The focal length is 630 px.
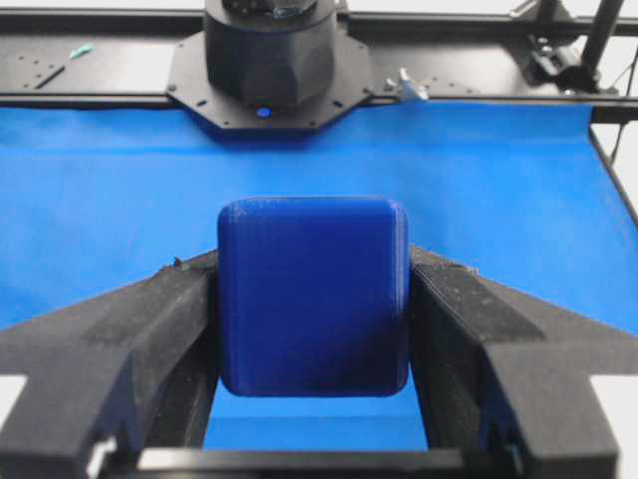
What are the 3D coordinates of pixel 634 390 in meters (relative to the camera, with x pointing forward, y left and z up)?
(0.087, -0.045, -0.021)

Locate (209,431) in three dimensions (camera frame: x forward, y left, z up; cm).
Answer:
(39.6, 6.1, -12.2)

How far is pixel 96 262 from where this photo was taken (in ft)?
1.596

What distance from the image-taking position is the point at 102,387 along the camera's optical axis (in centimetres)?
8.8

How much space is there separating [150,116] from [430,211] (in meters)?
0.276

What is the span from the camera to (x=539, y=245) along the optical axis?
51.7 centimetres

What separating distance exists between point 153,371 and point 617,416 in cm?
6.6

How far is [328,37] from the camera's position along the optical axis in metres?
0.583

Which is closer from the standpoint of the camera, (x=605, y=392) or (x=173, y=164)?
(x=605, y=392)

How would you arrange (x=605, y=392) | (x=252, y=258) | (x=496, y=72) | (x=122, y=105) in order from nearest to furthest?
1. (x=605, y=392)
2. (x=252, y=258)
3. (x=122, y=105)
4. (x=496, y=72)

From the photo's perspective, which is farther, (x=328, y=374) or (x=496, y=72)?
(x=496, y=72)

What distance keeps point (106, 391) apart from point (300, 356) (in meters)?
0.050

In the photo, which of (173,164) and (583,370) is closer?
(583,370)

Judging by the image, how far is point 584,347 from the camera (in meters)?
0.091

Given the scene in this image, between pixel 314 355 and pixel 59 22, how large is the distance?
28.16 inches

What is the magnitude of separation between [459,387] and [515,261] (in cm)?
39.4

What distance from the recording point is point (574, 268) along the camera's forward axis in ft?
1.642

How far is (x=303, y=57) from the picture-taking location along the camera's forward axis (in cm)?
56.9

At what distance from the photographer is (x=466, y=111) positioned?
23.69 inches

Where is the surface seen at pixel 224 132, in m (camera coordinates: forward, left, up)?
(0.574, 0.075, 0.093)

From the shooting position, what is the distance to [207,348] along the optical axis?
13.8cm

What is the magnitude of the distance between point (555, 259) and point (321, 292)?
1.398ft

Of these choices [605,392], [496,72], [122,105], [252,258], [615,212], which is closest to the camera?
[605,392]
